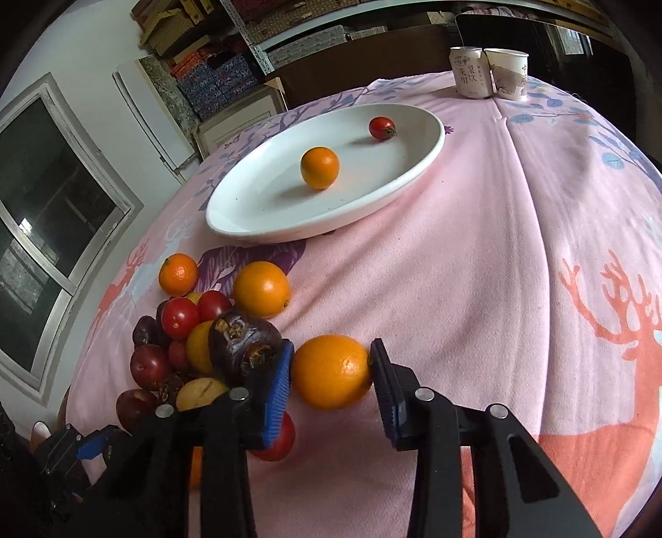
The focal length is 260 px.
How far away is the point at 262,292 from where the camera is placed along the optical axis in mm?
150

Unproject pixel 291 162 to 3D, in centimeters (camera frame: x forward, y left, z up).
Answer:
(30.1, 5.4, 15.5)

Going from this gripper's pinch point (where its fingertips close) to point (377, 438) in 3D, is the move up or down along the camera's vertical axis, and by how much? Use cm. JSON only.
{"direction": "down", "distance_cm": 3.4}

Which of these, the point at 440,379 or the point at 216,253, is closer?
the point at 440,379

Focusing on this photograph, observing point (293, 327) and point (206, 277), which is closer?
point (293, 327)

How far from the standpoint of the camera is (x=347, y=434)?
0.342ft

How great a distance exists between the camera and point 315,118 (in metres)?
0.31

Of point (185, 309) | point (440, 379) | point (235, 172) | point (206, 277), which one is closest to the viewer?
point (440, 379)

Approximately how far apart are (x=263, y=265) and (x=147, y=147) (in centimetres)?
150.3

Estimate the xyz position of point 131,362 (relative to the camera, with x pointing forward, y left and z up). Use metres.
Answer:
(0.149, 0.161, -0.064)

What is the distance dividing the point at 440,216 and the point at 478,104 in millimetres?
272

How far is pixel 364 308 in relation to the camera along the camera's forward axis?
0.15m

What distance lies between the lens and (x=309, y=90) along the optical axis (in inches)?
38.06

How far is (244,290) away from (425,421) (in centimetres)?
12.4

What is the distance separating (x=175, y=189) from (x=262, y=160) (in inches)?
51.04

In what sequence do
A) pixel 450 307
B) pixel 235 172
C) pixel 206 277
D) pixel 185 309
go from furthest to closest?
1. pixel 235 172
2. pixel 206 277
3. pixel 185 309
4. pixel 450 307

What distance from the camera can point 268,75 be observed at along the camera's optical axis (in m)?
0.93

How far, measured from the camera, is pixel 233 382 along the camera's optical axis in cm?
12.0

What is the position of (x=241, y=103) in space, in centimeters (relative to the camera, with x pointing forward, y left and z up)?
(102.7, 47.6, 93.1)

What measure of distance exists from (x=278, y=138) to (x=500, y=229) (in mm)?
306

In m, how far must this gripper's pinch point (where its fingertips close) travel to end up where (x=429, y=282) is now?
0.07

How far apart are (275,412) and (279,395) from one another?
0.40 inches

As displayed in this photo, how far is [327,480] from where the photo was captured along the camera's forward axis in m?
0.09

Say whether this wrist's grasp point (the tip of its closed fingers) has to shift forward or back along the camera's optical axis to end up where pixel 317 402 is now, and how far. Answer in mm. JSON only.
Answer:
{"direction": "back", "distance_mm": 28}

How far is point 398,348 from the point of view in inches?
4.90

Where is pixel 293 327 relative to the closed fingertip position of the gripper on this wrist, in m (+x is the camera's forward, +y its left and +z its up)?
(0.027, 0.025, 0.008)

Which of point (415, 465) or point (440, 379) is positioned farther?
point (440, 379)
